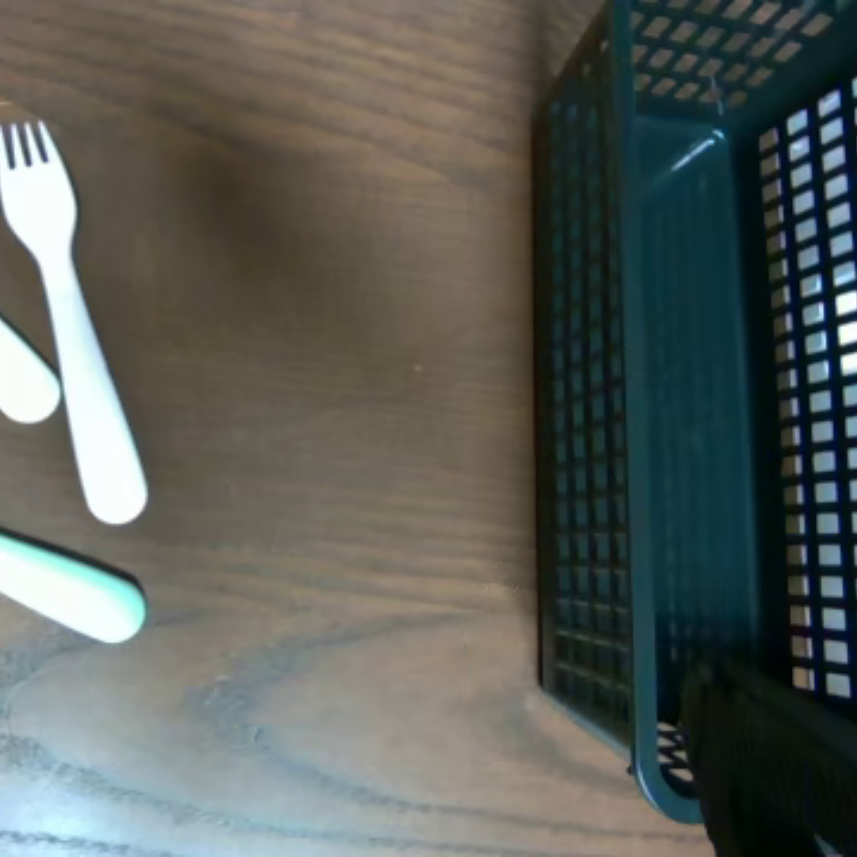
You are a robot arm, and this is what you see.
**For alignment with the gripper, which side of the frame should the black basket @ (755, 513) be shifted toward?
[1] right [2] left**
[2] left

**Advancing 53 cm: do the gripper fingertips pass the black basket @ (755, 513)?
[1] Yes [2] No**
[1] Yes

